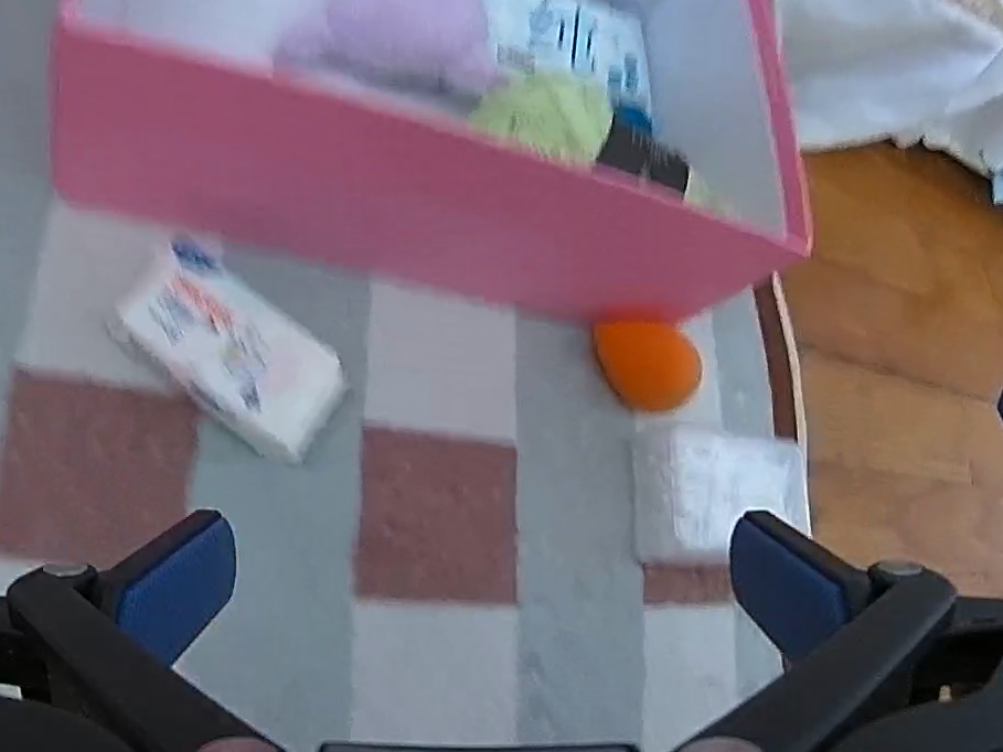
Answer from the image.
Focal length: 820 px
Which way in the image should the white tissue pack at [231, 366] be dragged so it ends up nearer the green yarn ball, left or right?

right

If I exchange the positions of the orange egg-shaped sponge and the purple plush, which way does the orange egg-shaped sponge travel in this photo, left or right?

left

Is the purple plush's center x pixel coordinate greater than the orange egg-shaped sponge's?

no

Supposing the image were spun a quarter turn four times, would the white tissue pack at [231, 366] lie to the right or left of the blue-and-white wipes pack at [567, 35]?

left

